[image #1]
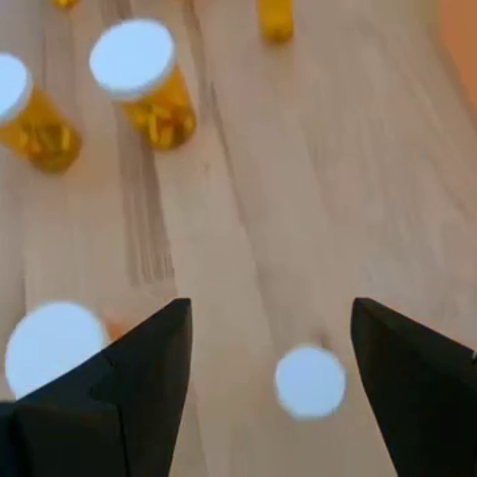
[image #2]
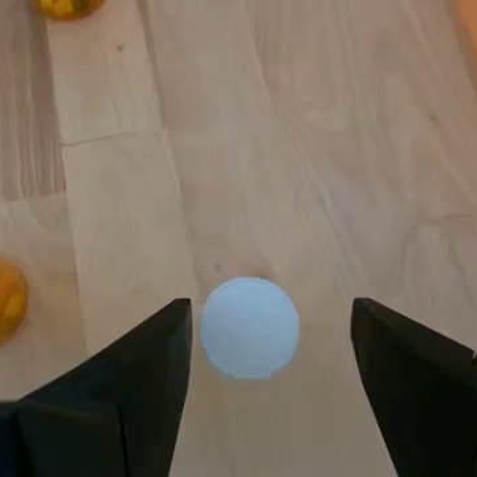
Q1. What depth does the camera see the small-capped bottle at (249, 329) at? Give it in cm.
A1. 11.1

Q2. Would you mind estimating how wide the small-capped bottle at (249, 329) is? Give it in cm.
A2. 2.5

